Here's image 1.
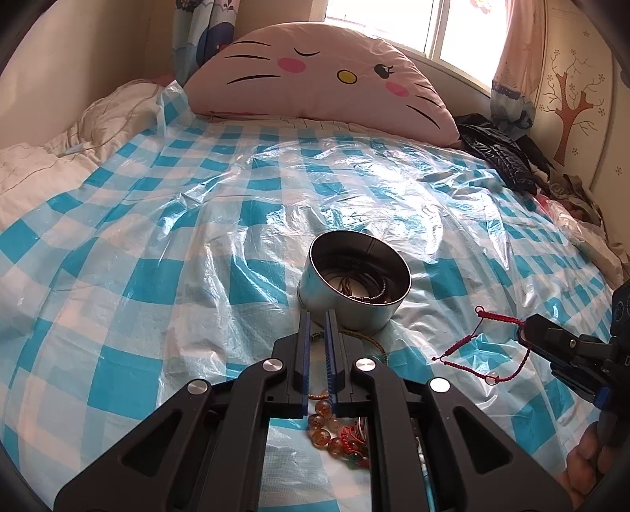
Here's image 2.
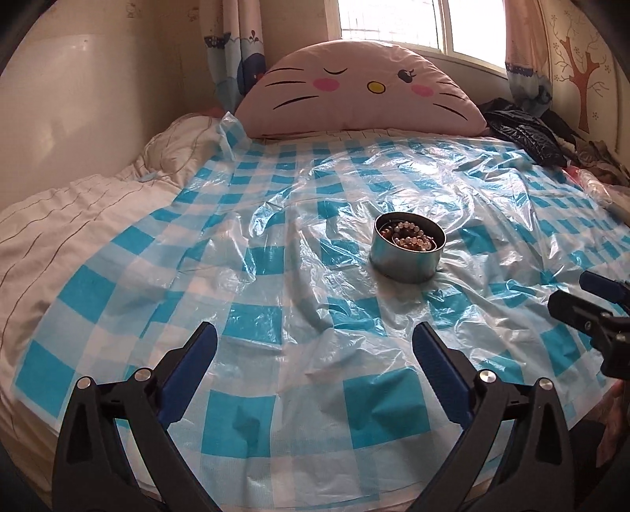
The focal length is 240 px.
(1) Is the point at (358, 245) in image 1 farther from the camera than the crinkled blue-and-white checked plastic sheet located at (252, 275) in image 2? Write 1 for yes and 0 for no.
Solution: 0
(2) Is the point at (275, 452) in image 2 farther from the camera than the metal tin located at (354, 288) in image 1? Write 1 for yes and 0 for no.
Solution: 0
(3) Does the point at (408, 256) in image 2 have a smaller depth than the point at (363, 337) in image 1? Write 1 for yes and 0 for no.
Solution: 0
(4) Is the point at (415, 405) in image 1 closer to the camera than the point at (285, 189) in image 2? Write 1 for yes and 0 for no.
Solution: 1
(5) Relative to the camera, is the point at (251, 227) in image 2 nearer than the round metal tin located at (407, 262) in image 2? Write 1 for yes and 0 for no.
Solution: 0
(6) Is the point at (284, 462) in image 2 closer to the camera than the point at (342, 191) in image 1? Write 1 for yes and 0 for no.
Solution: 1
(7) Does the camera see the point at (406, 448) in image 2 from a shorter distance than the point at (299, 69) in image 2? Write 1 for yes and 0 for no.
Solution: 1
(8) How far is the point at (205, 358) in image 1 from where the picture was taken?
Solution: ~6.0 inches
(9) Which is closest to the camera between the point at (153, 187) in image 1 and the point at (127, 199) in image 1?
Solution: the point at (127, 199) in image 1
